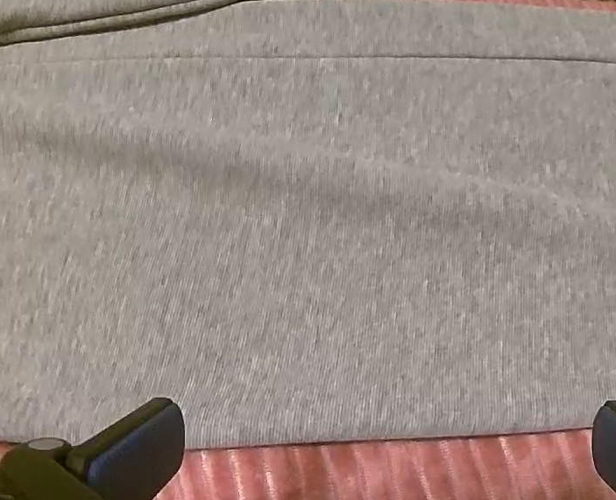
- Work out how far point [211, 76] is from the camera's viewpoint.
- 35.1 centimetres.
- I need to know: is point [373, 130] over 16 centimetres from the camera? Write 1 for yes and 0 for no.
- 1
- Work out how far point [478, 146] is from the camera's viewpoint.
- 32.8 centimetres or so.
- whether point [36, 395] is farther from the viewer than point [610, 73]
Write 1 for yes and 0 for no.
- 0
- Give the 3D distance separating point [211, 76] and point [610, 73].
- Estimated: 22.6 centimetres.
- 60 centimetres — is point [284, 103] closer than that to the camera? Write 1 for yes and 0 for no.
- 1
